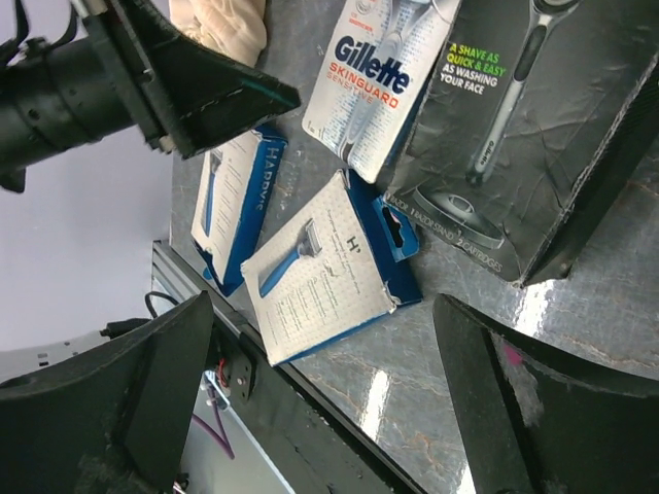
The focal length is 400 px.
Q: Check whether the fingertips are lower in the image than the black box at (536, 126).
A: Yes.
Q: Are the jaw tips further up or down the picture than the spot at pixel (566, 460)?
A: The jaw tips are further up in the picture.
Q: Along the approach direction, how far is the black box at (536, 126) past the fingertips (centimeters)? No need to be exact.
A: 8 centimeters or so.
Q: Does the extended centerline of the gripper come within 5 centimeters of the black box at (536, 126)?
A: no
